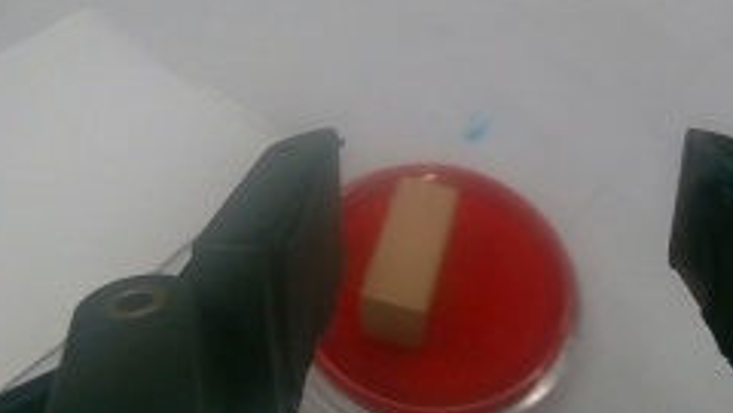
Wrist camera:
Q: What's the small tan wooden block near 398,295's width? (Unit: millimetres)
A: Around 16 mm across.
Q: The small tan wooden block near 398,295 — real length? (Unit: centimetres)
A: Looks like 3.9 cm.
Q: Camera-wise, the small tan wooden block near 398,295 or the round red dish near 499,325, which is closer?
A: It's the small tan wooden block.
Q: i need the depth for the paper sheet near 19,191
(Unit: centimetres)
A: I'd say 19.3 cm.
